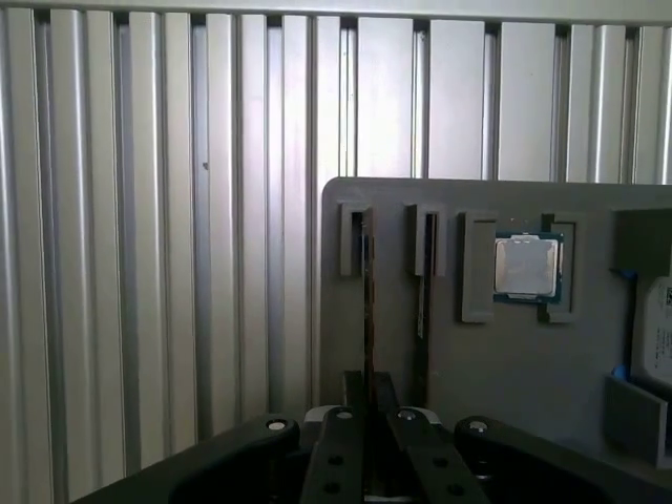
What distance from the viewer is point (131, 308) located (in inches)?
8.74

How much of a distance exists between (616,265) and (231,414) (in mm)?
224

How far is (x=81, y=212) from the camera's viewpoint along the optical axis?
218mm

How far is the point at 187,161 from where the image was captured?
0.719 feet

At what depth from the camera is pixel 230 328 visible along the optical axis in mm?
225

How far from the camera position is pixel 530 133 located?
22.6 centimetres

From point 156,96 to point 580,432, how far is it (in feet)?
0.969

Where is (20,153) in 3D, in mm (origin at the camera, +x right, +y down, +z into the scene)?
(-166, -54, 215)

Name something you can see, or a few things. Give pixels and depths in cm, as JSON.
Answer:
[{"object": "grey parts holder", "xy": [525, 368], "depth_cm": 22.7}, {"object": "square processor chip", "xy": [525, 266], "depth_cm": 21.4}]

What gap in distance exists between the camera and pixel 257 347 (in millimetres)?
226

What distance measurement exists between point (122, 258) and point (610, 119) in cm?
27.7

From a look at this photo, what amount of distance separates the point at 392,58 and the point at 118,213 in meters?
0.168

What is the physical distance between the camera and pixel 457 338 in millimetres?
224

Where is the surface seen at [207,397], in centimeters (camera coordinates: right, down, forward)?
(-7.1, 7.7, 22.7)

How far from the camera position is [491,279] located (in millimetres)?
215
